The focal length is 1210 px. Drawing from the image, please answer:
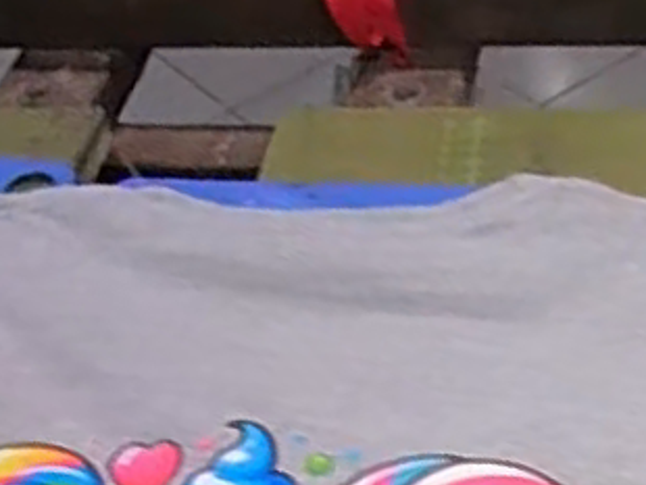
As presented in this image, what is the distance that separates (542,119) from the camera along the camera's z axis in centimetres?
56.6

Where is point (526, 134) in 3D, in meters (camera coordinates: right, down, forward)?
(0.095, -0.051, 0.557)

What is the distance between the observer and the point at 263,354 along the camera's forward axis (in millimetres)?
465

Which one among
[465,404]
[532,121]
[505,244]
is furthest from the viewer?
[532,121]

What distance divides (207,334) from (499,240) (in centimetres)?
12.5

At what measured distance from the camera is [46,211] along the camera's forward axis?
0.54 m

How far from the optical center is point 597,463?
1.338ft

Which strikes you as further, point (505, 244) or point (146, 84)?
point (146, 84)

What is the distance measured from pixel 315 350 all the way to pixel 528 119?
17.5 centimetres

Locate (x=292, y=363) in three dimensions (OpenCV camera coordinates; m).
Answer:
(-0.011, 0.046, 0.460)

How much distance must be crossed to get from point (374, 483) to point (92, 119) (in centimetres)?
27.5

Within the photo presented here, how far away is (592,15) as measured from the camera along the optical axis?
62.4cm

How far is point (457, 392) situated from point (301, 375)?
59mm

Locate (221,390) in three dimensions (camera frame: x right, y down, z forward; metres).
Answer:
(-0.037, 0.055, 0.455)

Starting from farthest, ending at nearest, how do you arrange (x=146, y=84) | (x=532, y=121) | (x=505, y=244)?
(x=146, y=84) > (x=532, y=121) > (x=505, y=244)

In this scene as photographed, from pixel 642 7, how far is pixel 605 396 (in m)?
0.26

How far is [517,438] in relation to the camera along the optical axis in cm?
42.3

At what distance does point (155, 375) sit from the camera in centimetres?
46.5

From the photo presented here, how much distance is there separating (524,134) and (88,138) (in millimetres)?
210

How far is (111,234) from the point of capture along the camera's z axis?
20.43 inches

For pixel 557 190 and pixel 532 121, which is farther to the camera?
pixel 532 121

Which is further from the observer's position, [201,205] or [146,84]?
[146,84]

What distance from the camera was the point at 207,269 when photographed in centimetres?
50.0
